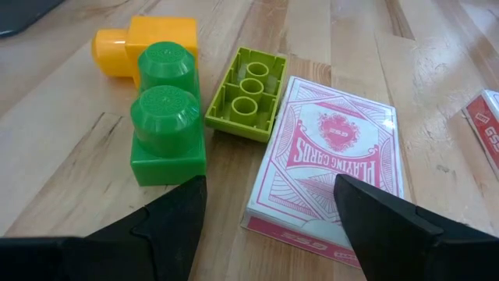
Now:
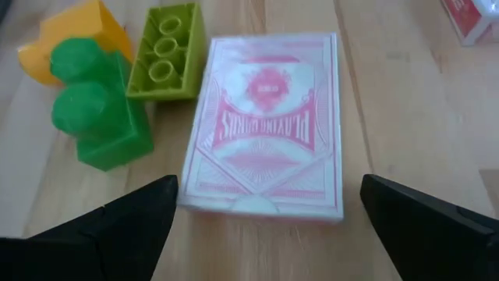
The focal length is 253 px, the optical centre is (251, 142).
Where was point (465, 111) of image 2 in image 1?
out of view
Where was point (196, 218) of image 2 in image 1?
[244, 242]
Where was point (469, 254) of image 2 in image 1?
on the gripper
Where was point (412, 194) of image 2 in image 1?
on the gripper
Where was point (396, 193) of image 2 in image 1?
on the gripper
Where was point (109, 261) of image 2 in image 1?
on the gripper
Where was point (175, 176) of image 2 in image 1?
on the gripper
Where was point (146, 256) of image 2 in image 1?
on the gripper
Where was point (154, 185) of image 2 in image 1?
on the gripper
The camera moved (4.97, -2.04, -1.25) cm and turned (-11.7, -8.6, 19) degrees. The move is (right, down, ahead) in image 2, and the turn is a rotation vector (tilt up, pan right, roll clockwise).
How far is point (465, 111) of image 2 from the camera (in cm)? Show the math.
Match in image 1: out of view, so can't triangulate
Depth by eye ≈ 12.0 cm
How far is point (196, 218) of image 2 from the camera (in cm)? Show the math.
Match in image 1: (244, 242)
Lens distortion: small
Without the rotation = (244, 242) rotated by (11.7, 8.6, -19) degrees = (304, 179)
Parallax in x = 304 − 196 = 108 px
Pixels from centre = 304 − 251 = 53 px
Depth = (focal length × move right − pixels from centre × move ahead) ÷ parallax = (253 × 4.97 − 53 × (-1.25)) ÷ 108 = (1257.41 − (-66.25)) ÷ 108 = 1323.66 ÷ 108 = 12.3 cm
